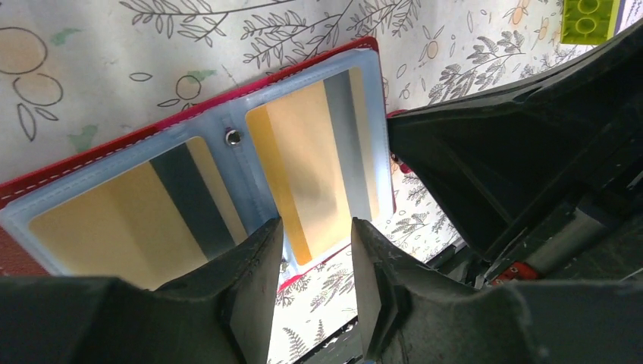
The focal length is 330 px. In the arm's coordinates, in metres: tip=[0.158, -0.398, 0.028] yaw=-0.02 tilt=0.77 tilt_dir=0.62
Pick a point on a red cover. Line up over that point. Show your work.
Red cover: at (19, 265)
Where the gripper would land: (307, 219)
Offset right in the image ≈ -0.099 m
Offset up in the image ≈ 0.020 m (measured in the arm's xy plane; from this camera angle, the point appears below the landing spot)
Image right, in the arm's axes = (cos(yaw), sin(yaw)) = (cos(-0.02), sin(-0.02)) = (1.000, -0.020)
Image up, in the arm's axes = (-sin(yaw), cos(yaw)) = (0.020, 1.000)
Move = offset right × image right + offset up × image up = -0.099 × (1.000, -0.020) + 0.020 × (0.020, 1.000) = (-0.099, 0.022) m
New position = tip + move = (0.158, -0.398) + (-0.099, 0.022) = (0.059, -0.376) m
Distance to move = √((-0.099)² + 0.022²) = 0.101 m
Lined up before the move (within 0.02 m)? 0.101 ≥ 0.02, so no
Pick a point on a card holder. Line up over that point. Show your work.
Card holder: at (180, 189)
Where the gripper would land: (307, 219)
Offset right in the image ≈ -0.054 m
Offset up in the image ≈ 0.031 m
Image right, in the arm's axes = (cos(yaw), sin(yaw)) = (cos(-0.02), sin(-0.02)) = (1.000, -0.020)
Image up, in the arm's axes = (-sin(yaw), cos(yaw)) = (0.020, 1.000)
Move = offset right × image right + offset up × image up = -0.054 × (1.000, -0.020) + 0.031 × (0.020, 1.000) = (-0.053, 0.032) m
New position = tip + move = (0.158, -0.398) + (-0.053, 0.032) = (0.105, -0.366) m
Distance to move = √((-0.053)² + 0.032²) = 0.062 m
Lined up before the move (within 0.02 m)? 0.062 ≥ 0.02, so no
